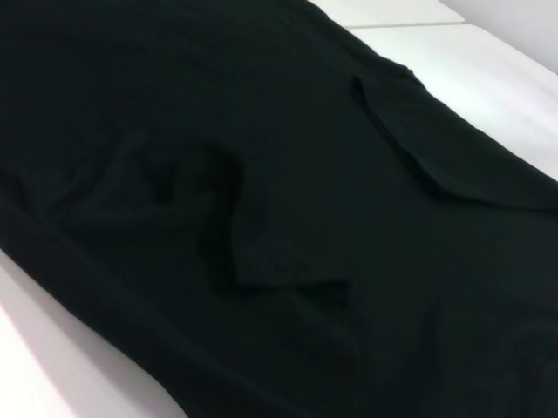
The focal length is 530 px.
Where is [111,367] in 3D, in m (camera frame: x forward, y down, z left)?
(0.217, 0.063, 0.065)

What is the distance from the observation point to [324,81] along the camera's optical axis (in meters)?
0.494

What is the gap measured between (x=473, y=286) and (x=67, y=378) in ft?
0.810

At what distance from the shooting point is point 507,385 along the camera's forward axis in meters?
0.286

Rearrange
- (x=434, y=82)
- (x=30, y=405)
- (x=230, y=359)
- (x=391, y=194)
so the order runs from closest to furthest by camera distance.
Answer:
(x=30, y=405) < (x=230, y=359) < (x=391, y=194) < (x=434, y=82)

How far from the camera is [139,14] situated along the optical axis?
457 millimetres

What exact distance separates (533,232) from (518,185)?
67 millimetres

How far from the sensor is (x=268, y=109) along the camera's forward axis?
16.51 inches

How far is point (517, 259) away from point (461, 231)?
44mm

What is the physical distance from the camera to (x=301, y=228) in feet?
1.055

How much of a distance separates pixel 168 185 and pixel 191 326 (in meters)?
0.097

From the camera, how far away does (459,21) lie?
0.846 metres

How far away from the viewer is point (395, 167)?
421mm

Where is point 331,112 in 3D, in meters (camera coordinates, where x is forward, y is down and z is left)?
(0.453, -0.084, -0.050)

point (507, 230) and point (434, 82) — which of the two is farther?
point (434, 82)

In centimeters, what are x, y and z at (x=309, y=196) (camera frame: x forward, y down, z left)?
(35.1, -1.0, -2.4)

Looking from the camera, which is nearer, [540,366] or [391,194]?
[540,366]

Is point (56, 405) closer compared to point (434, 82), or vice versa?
point (56, 405)

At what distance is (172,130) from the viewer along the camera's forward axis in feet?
1.151

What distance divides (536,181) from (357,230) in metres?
0.240

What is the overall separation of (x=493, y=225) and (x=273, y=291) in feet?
0.706

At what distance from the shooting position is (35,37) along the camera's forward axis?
374mm

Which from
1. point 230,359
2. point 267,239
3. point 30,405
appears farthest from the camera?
point 267,239
